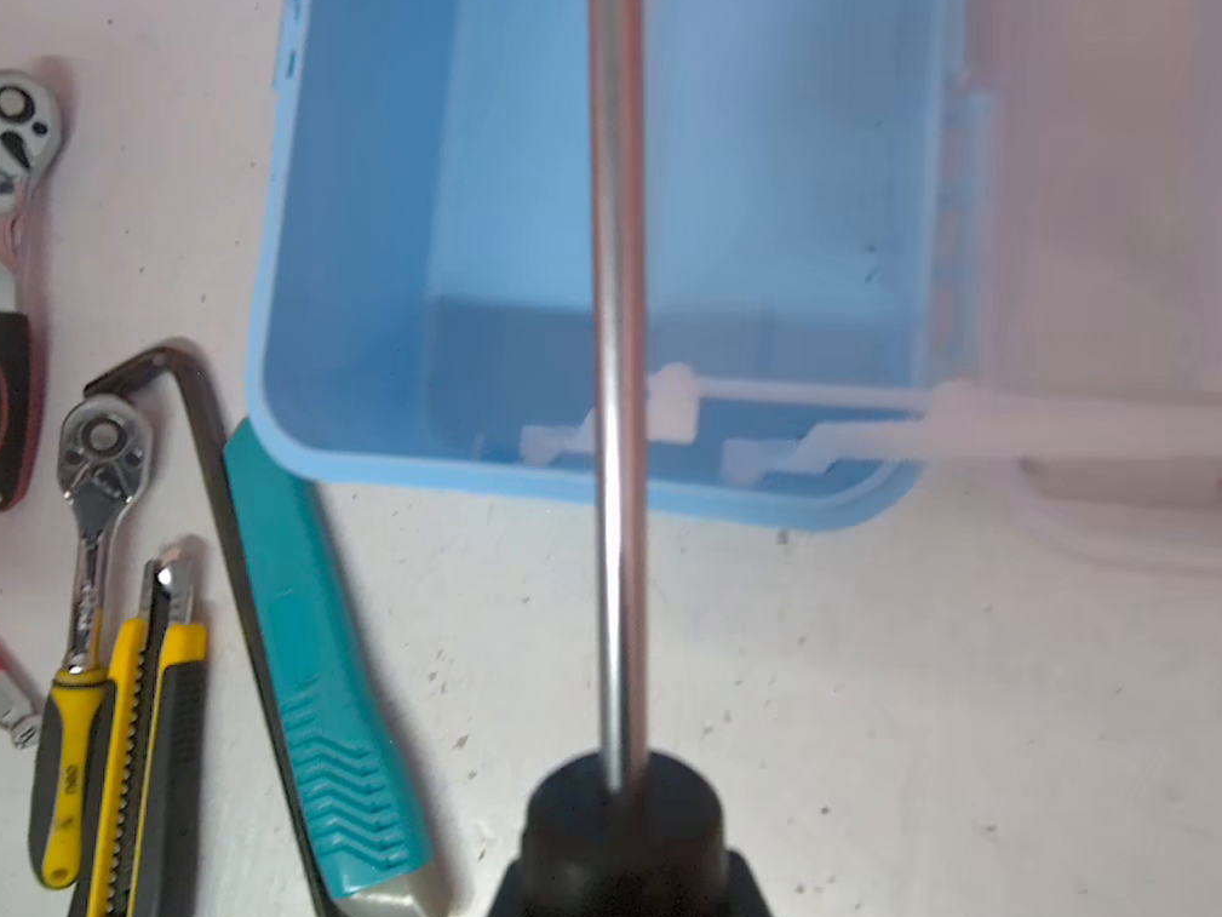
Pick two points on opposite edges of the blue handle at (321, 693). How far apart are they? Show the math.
Actual span ≈ 13.9 cm
Edges: (234, 433), (384, 881)
Apparent span = √((384 - 234)² + (881 - 433)²) = 472 px
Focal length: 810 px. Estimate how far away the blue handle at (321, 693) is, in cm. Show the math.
Depth = focal length · actual span / apparent span = 810 · 13.9 / 472 = 23.9 cm
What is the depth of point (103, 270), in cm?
30.1
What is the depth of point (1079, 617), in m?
0.208
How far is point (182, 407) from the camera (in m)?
0.286
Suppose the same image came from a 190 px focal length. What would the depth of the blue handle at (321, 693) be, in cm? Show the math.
Depth = focal length · actual span / apparent span = 190 · 13.9 / 472 = 5.6 cm
